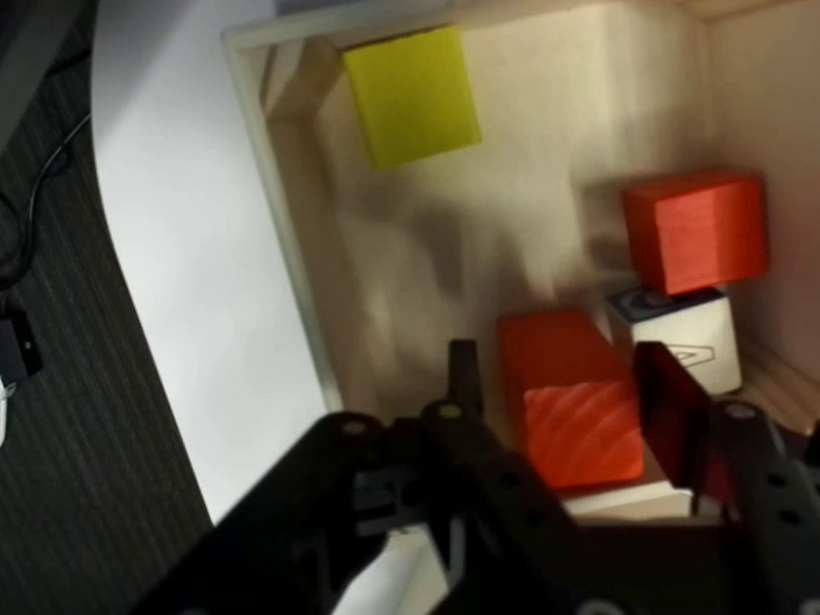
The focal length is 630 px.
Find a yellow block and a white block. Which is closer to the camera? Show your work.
Yellow block: at (414, 98), depth ≈ 16.0 cm
White block: at (688, 342), depth ≈ 18.5 cm
Comparison: 16.0 < 18.5
Closer: yellow block
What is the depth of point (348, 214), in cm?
19.8
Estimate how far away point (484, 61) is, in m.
0.19
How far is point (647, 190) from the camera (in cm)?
18.8
